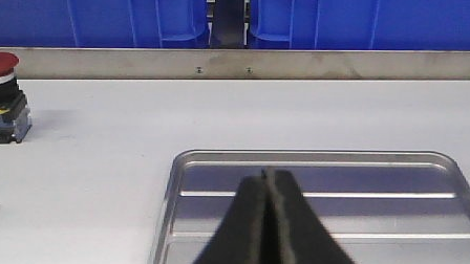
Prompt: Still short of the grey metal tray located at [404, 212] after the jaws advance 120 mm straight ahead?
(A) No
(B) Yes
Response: (B)

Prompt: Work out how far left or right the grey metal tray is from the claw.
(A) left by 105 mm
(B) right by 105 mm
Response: (B)

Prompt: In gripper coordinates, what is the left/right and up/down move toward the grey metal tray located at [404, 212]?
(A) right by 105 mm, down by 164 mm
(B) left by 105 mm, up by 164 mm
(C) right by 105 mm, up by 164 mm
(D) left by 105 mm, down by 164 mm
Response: (A)

